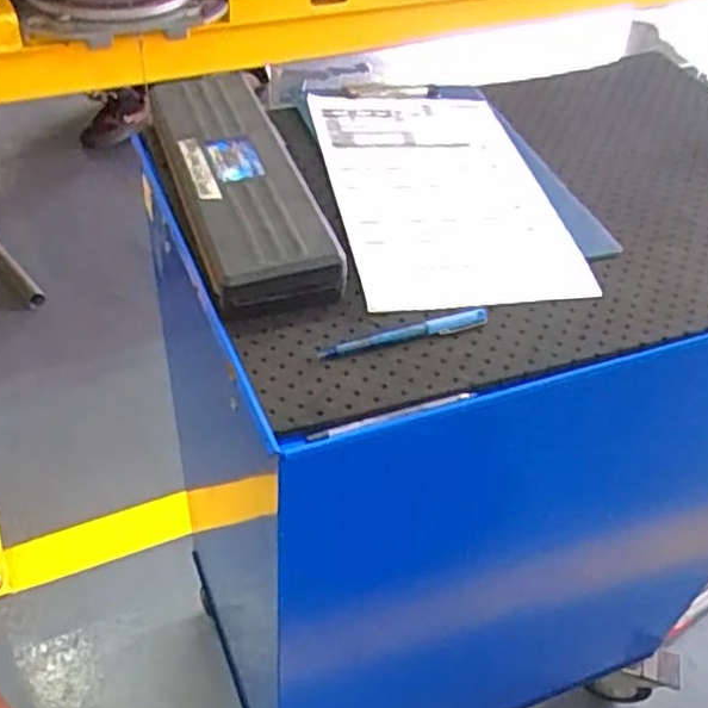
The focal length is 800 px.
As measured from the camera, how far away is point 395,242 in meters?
0.73

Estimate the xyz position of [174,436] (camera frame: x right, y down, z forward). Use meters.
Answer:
(-0.400, 0.185, 1.763)

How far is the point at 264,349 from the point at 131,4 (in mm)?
1166

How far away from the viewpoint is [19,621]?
4.854ft

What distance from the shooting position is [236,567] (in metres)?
1.53

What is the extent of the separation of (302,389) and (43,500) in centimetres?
124.8

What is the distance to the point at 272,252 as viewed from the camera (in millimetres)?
653

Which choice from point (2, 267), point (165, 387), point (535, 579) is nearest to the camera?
point (535, 579)

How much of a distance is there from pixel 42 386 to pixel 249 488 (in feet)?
2.20

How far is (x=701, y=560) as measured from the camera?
4.519ft

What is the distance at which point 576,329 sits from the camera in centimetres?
66.7

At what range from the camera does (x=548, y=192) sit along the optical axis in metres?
0.78

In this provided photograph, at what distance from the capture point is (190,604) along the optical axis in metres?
1.49

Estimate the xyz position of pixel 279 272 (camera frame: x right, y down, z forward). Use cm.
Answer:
(-6.0, -6.5, 64.2)

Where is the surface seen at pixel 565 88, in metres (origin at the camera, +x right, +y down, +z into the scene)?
(0.247, -0.309, 0.958)

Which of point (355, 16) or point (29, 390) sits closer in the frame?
point (355, 16)

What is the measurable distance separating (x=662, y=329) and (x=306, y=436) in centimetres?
31.8

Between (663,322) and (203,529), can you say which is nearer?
(663,322)

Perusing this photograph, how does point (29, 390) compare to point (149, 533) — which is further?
point (29, 390)

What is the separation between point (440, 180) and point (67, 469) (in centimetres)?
122.7

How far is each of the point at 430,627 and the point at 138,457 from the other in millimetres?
745

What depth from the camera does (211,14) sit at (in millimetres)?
1567

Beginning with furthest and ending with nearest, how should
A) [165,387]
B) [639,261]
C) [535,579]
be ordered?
[165,387]
[535,579]
[639,261]
